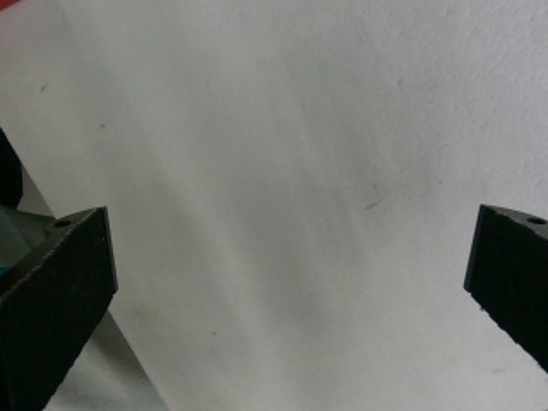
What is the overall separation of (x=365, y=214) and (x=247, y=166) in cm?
4.3

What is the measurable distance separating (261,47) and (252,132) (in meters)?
0.025

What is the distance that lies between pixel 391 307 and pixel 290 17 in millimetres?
102

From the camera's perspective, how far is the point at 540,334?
0.248ft

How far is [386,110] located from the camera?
118 millimetres

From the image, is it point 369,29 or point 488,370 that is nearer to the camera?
point 369,29

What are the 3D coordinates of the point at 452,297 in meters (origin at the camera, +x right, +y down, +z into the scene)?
(0.064, 0.033, 0.137)

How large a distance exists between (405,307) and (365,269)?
0.021m

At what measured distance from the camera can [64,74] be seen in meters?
0.108

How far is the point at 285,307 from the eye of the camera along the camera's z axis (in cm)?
13.3

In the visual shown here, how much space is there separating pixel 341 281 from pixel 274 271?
24mm

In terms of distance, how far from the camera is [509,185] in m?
0.128

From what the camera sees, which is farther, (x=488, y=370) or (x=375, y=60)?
(x=488, y=370)

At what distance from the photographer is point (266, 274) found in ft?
0.425

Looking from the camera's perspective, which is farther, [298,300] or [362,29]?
[298,300]

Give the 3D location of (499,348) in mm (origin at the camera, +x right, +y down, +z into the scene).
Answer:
(84, 53, 144)

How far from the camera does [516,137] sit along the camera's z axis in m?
0.124

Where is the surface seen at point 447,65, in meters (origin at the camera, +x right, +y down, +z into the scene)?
(0.053, -0.043, 0.117)

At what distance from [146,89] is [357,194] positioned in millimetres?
75

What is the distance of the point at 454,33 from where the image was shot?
114 mm

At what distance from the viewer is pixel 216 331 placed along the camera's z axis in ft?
0.439
